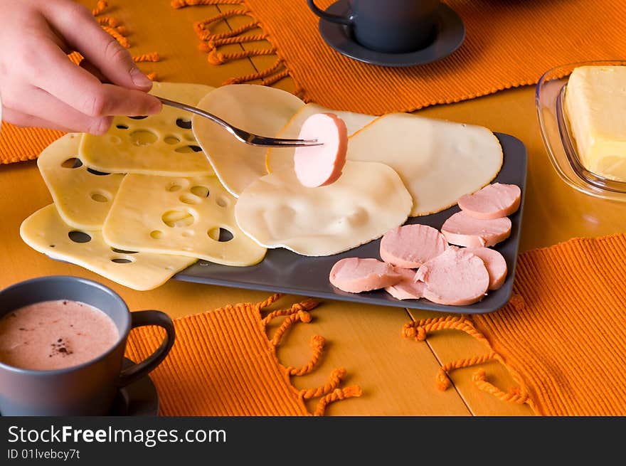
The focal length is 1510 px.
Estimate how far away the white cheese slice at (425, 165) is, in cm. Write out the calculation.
Edge pixels: (348, 145), (499, 171)
Actual span ≈ 11.5 cm
Span in pixels = sqrt((499 - 348)^2 + (171 - 145)^2) = 153 px
Depth = focal length * actual span / span in pixels = 1510 * 11.5 / 153 = 113.5 cm
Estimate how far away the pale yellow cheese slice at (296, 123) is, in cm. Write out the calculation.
Edge pixels: (267, 173), (373, 115)
Actual span ≈ 9.2 cm
Span in pixels = sqrt((373 - 267)^2 + (173 - 115)^2) = 121 px
Depth = focal length * actual span / span in pixels = 1510 * 9.2 / 121 = 114.8 cm
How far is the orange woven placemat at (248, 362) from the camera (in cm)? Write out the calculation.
Edge pixels: (128, 343), (362, 393)
Actual span ≈ 15.6 cm
Span in pixels = sqrt((362 - 128)^2 + (393 - 343)^2) = 239 px
Depth = focal length * actual span / span in pixels = 1510 * 15.6 / 239 = 98.6 cm
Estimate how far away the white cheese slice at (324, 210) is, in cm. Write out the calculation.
Edge pixels: (236, 223), (412, 197)
Actual span ≈ 12.6 cm
Span in pixels = sqrt((412 - 236)^2 + (223 - 197)^2) = 178 px
Depth = focal length * actual span / span in pixels = 1510 * 12.6 / 178 = 106.9 cm
